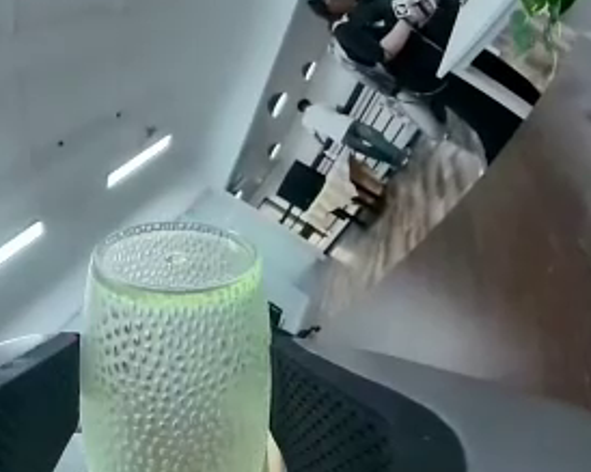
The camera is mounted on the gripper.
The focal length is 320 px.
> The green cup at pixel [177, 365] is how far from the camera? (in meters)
0.082 meters or so.
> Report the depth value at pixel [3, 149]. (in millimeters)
Somewhere near 2120 millimeters.
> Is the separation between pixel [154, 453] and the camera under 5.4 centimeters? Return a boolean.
false
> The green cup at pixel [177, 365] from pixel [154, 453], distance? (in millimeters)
roughly 35 millimeters
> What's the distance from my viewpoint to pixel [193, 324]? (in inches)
It's about 3.3 inches away.
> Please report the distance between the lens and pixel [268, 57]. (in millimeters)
4124 millimeters, roughly.
